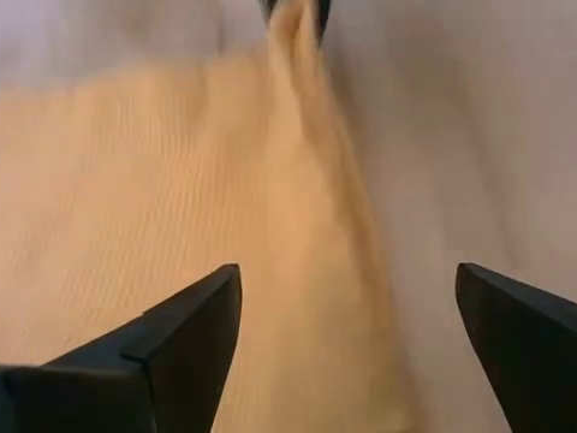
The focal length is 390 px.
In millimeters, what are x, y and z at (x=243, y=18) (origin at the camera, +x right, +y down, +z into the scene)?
(-27, -121, 240)

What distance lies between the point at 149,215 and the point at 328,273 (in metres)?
0.090

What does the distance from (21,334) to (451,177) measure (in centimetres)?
20.0

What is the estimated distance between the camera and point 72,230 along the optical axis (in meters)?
0.193

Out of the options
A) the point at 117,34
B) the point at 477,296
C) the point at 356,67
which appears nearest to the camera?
the point at 477,296

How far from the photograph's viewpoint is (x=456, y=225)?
0.158m

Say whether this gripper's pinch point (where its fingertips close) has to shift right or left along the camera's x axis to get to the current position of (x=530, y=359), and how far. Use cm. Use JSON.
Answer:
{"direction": "right", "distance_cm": 3.1}

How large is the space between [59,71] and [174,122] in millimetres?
98

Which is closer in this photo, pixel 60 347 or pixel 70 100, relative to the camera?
pixel 60 347

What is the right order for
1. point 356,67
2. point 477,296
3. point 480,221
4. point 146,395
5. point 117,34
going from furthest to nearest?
1. point 117,34
2. point 356,67
3. point 480,221
4. point 477,296
5. point 146,395

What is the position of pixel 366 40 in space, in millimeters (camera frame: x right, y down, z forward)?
(43, -98, 214)

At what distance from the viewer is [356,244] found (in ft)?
0.531

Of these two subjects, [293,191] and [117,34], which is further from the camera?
[117,34]

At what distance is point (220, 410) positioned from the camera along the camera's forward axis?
0.145 meters

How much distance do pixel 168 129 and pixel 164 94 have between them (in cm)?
2.6

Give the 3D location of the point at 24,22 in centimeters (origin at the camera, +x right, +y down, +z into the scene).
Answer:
(-18.2, -13.5, 28.0)

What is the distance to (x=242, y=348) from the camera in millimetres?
153

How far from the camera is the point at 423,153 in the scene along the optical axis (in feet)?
0.577

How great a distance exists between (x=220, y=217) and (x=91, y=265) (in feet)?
0.206

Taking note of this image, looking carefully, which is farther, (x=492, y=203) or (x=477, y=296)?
(x=492, y=203)

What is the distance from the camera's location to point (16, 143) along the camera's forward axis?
0.747 feet

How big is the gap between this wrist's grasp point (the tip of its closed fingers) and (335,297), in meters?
0.048

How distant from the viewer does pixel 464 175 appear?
0.549ft

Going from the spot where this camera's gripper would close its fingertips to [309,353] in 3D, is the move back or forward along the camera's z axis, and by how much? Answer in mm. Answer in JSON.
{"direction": "forward", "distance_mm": 39}

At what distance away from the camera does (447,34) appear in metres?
0.205

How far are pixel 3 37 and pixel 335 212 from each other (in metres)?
0.268

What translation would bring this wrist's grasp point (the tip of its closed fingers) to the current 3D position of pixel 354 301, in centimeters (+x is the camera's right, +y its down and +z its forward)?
(0.9, 1.3, 4.4)
